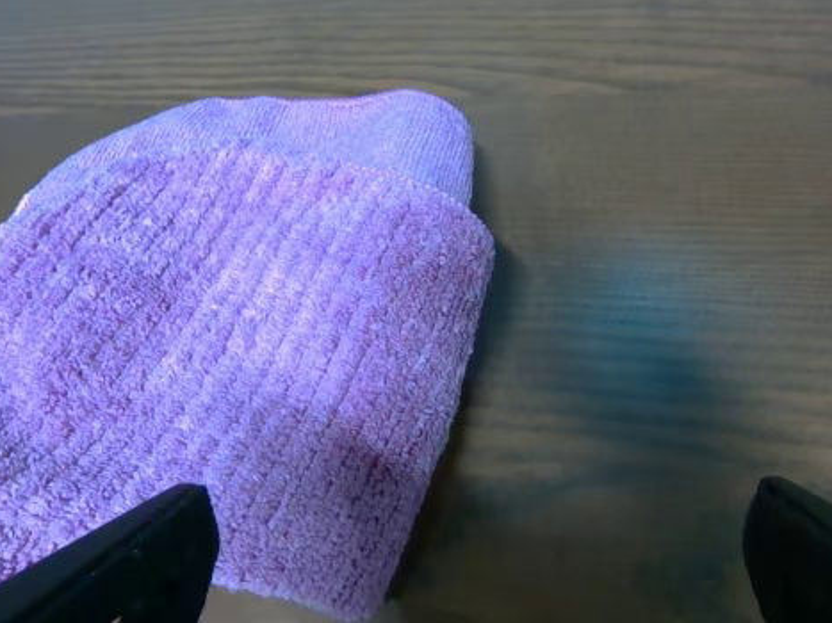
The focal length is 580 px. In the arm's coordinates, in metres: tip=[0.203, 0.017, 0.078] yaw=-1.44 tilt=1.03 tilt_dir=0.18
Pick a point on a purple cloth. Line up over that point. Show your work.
Purple cloth: at (205, 326)
Going straight down, the gripper lands at: (488, 579)
Error right in the picture ≈ -0.076 m
Error up in the picture ≈ 0.057 m
Picture right, in the arm's axes = (cos(yaw), sin(yaw)) = (cos(-1.44), sin(-1.44)) = (0.130, -0.991)
Picture up, in the arm's axes = (-sin(yaw), cos(yaw)) = (0.991, 0.130)
Move = error right * picture right + error up * picture up = -0.076 * (0.130, -0.991) + 0.057 * (0.991, 0.130) = (0.047, 0.083) m
New position = tip + move = (0.203, 0.017) + (0.047, 0.083) = (0.250, 0.100) m
Distance to move = sqrt(0.047^2 + 0.083^2) = 0.095 m
Lined up before moving (within 0.02 m)? 0.095 >= 0.02, so no
